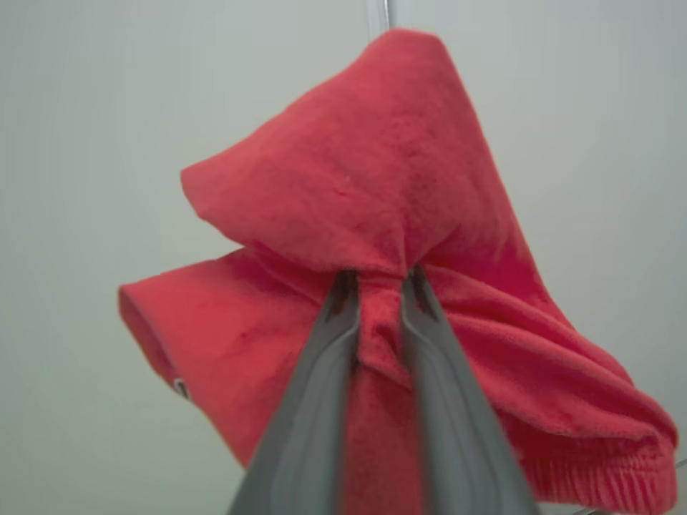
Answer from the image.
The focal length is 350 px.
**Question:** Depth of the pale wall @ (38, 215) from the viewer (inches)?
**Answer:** 16.2

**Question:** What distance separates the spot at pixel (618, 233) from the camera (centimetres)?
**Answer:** 57.6

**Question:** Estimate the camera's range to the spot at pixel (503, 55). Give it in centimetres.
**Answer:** 48.7

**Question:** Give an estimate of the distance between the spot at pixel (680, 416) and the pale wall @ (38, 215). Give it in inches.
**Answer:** 45.8

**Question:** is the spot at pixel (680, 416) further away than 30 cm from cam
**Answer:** yes

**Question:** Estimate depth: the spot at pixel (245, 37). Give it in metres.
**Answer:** 0.439

